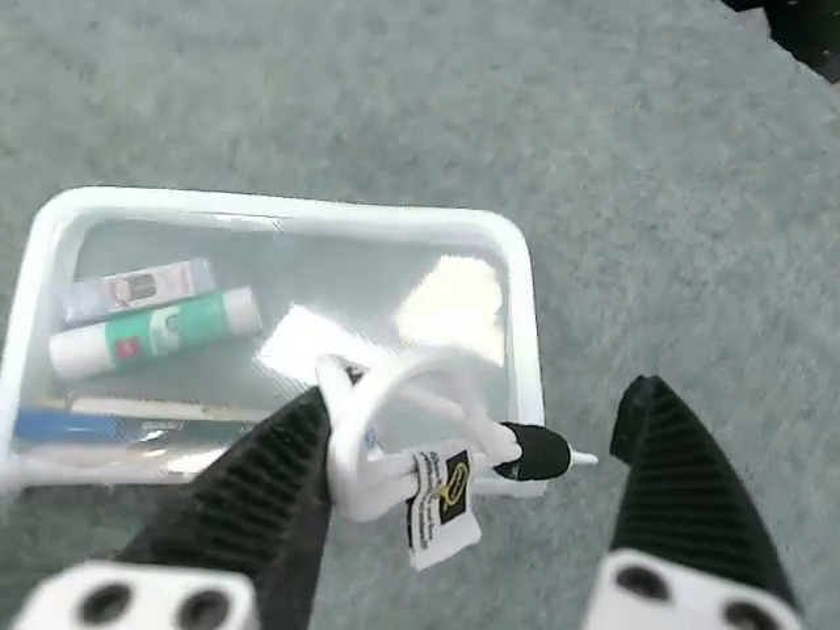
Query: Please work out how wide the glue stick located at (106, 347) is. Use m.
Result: 0.020 m.
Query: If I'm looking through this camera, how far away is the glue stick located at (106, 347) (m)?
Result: 0.248 m.
